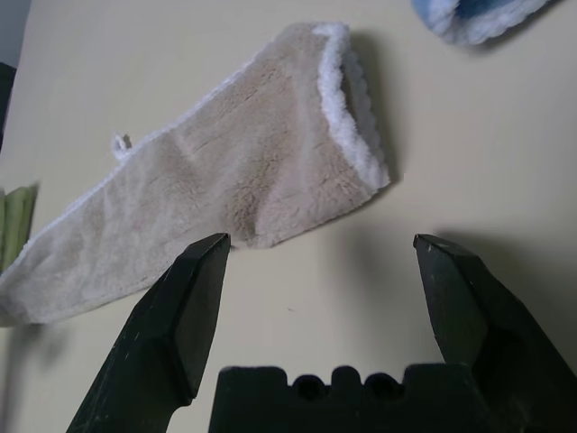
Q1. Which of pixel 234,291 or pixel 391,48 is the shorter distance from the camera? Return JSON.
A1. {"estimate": "pixel 391,48"}

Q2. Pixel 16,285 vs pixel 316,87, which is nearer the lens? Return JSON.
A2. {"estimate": "pixel 316,87"}

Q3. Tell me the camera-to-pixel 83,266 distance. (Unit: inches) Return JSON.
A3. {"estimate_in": 11.7}

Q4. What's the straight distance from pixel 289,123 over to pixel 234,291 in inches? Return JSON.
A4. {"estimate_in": 3.8}

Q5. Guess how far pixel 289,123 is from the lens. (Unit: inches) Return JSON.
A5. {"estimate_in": 6.9}

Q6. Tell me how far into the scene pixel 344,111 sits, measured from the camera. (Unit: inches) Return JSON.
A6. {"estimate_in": 5.8}

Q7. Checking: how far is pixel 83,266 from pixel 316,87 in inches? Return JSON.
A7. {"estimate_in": 9.9}

